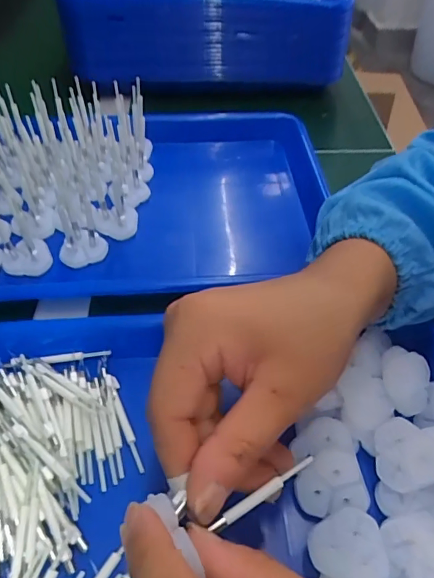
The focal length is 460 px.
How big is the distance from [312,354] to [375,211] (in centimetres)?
10.7

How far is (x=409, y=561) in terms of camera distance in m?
0.219

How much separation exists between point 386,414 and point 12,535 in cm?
21.4

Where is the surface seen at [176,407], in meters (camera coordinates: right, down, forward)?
(-0.017, 0.049, 0.192)

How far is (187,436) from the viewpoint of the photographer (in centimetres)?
19.4

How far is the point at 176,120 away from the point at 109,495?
37.8 cm

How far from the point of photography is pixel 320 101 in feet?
2.009

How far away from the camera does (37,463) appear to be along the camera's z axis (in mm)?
254

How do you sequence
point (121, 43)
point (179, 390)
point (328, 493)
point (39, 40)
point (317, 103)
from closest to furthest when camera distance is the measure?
point (179, 390)
point (328, 493)
point (121, 43)
point (317, 103)
point (39, 40)

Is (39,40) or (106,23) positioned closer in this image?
(106,23)

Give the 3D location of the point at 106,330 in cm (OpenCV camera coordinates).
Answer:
(-7.4, 2.8, 30.9)

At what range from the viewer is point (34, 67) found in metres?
0.956

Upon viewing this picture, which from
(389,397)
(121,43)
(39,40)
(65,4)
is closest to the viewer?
(389,397)

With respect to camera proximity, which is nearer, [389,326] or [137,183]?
[389,326]

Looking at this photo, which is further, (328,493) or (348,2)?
(348,2)

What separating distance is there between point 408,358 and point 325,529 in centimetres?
11.5

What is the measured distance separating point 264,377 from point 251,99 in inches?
18.57

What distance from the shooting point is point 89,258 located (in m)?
0.371

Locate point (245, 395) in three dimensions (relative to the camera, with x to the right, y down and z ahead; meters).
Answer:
(0.012, 0.046, 0.198)

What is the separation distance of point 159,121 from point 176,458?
1.270ft

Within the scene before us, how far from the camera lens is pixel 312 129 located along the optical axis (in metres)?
0.647

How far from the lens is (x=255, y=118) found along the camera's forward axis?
497mm

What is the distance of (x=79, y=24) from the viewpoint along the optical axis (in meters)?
0.494
